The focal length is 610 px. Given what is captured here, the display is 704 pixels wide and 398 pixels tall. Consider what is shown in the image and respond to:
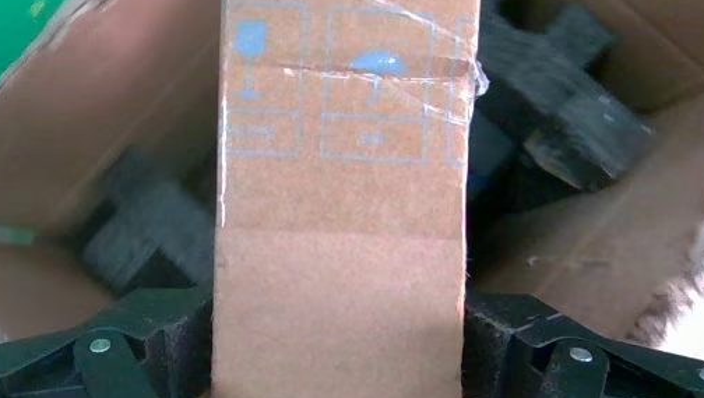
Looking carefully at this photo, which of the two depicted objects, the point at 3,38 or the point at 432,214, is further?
the point at 3,38

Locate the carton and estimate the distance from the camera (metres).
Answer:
(102, 97), 0.359 metres

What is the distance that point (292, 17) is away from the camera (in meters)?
0.12

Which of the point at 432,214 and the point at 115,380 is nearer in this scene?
the point at 115,380

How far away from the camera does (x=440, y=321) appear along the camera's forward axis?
12.5 cm

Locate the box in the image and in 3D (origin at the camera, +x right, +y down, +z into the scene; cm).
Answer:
[342, 252], at (-0.2, 1.1, 12.2)

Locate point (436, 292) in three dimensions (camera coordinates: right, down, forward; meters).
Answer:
(0.017, 0.019, 0.125)

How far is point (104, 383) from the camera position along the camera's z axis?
92 mm

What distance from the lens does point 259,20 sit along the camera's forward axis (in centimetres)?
12.1

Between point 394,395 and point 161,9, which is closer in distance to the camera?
point 394,395

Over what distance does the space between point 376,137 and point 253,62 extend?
0.03 metres

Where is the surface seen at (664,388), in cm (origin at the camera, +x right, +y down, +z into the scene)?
(5.3, 3.2, 10.6)

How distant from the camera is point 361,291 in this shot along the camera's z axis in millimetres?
123

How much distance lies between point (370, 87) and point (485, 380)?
64 mm

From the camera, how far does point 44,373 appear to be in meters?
0.10

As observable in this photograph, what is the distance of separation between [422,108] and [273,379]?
0.06 meters

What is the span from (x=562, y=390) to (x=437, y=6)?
0.08 metres

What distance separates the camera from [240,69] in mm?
120

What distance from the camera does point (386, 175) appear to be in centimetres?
12.4
